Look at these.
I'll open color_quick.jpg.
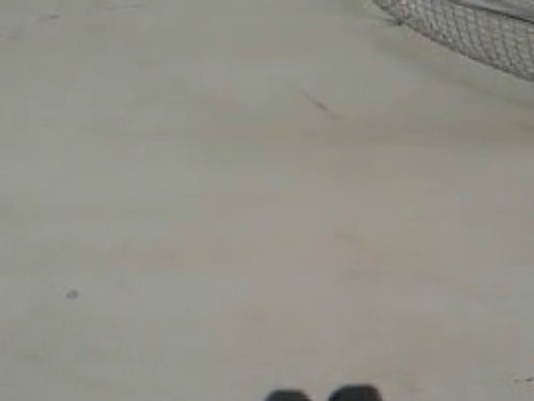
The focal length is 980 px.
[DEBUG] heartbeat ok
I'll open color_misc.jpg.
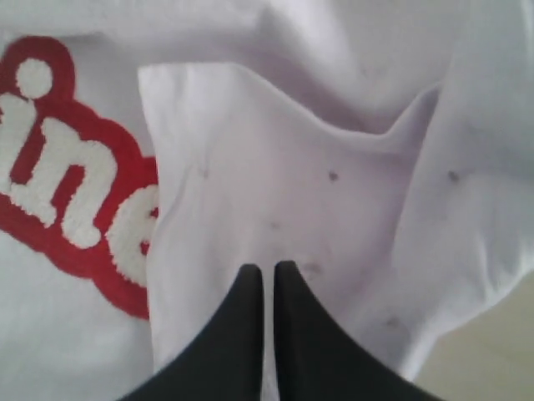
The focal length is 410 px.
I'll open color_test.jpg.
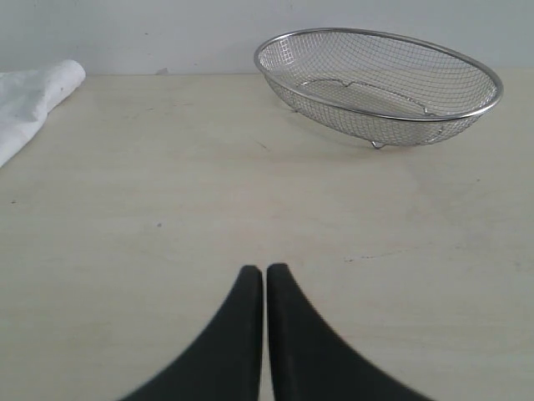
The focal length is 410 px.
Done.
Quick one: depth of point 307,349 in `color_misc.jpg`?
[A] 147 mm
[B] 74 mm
B
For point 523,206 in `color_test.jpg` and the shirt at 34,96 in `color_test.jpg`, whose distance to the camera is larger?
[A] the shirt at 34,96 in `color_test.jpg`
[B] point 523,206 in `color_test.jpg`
A
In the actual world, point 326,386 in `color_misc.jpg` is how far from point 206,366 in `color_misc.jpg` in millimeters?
21 mm
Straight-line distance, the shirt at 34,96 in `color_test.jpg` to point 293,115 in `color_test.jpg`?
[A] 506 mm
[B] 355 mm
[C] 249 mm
B
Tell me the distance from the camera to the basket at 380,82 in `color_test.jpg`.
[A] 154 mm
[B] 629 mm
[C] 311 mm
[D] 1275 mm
B
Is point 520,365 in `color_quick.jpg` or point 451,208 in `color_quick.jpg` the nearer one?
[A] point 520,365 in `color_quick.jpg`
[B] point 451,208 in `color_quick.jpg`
A
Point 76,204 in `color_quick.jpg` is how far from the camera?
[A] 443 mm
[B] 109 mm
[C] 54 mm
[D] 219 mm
A
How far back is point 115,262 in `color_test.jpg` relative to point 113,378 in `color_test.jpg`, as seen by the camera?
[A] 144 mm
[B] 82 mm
B
